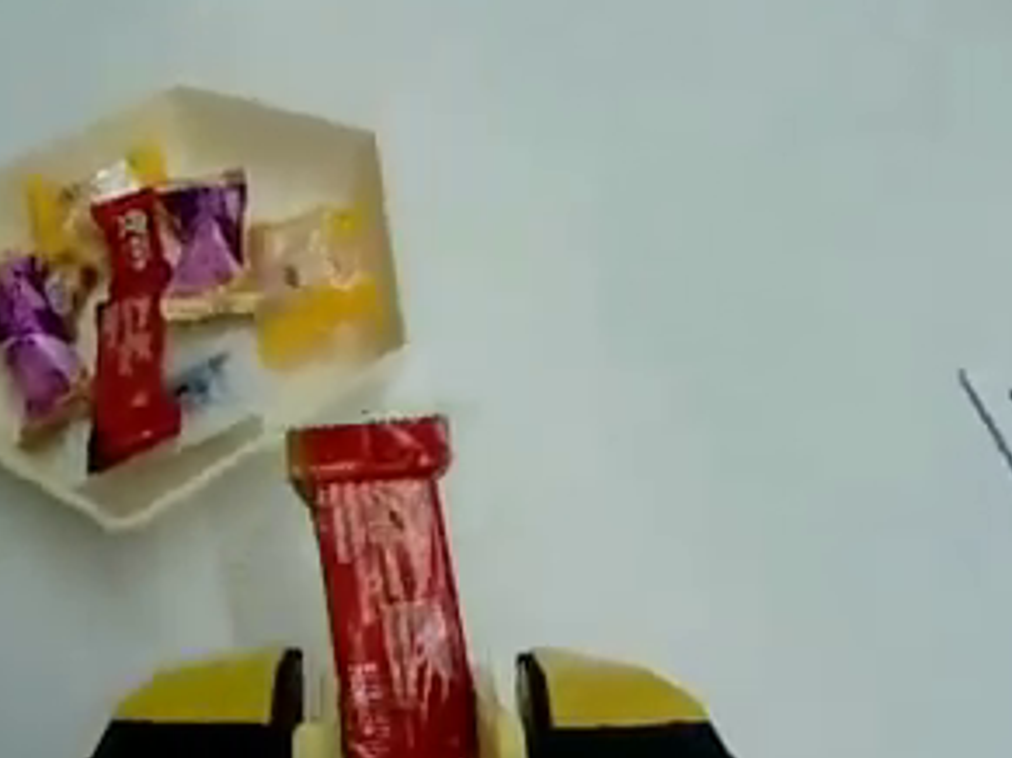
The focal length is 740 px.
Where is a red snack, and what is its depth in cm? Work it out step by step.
Position in the image: (366, 478)
Opposite edges: (330, 628), (459, 616)
Span in pixels = √((459 - 330)² + (628 - 616)²) = 130 px
Physical span ≈ 2.6 cm
Depth = focal length · physical span / span in pixels = 740 · 2.6 / 130 = 14.8 cm
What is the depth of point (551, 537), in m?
0.25
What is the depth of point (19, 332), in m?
0.26
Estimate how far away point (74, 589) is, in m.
0.23
